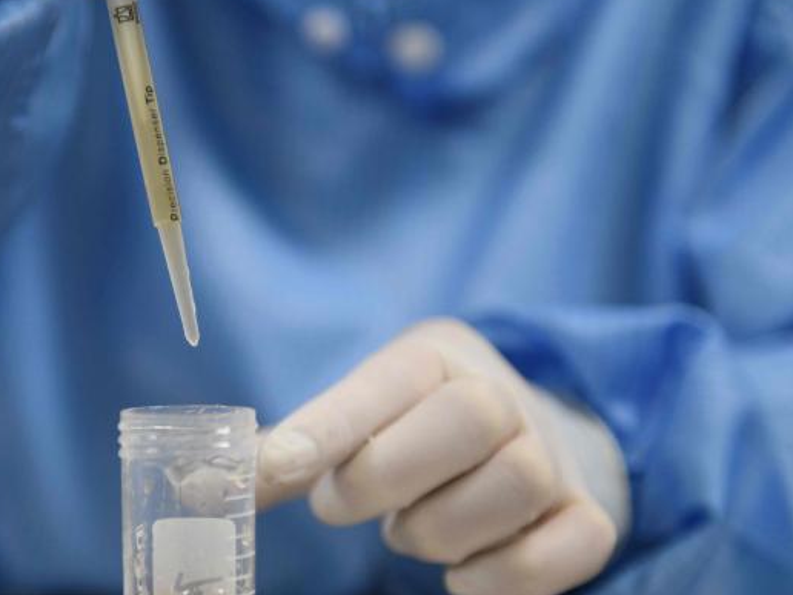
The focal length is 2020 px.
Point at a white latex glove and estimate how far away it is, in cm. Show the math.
Pixel: (458, 468)
Edge pixels: (295, 412), (624, 526)
Apparent size = √((624 - 295)² + (526 - 412)²) = 348 px
Physical size ≈ 8.5 cm
Depth = focal length × physical size / apparent size = 2020 × 8.5 / 348 = 49.3 cm
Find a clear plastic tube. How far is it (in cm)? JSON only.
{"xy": [148, 131], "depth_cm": 44.8}
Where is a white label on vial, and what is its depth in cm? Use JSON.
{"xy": [194, 560], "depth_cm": 43.6}
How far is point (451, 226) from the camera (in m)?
0.62
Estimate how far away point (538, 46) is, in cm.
61.7
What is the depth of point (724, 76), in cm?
60.8
